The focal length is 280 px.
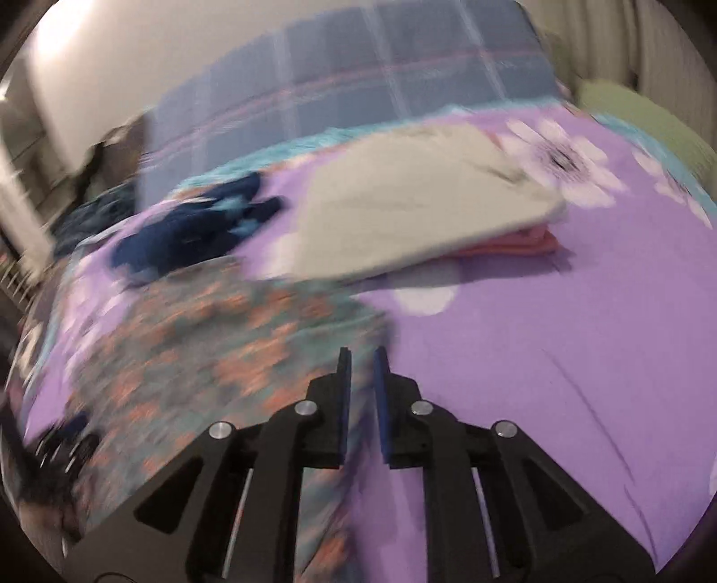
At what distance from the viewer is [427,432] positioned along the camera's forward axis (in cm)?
6.9

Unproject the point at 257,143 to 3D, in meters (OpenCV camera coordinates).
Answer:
(-0.292, -0.407, 0.677)

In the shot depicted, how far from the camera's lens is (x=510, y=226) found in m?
0.17

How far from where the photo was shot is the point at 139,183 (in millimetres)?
698

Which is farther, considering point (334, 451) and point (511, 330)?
point (511, 330)

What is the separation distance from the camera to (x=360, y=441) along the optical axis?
0.423 ft

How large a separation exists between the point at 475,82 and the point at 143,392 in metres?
0.99

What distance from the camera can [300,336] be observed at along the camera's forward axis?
17.5 cm

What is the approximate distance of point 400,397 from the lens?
8.8cm

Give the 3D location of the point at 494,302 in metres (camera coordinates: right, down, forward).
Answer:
(0.088, 0.012, 0.164)

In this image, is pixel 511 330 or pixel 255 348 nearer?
pixel 511 330

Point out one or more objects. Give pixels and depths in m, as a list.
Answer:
- garment (215,359): 0.194 m
- beige folded cloth (417,206): 0.208 m

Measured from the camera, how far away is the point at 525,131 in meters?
0.37

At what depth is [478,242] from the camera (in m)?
0.17

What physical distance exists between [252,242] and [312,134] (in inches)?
20.24

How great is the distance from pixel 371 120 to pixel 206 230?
1.899 feet

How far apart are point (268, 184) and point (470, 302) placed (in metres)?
0.48

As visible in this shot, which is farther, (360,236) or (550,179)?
(550,179)
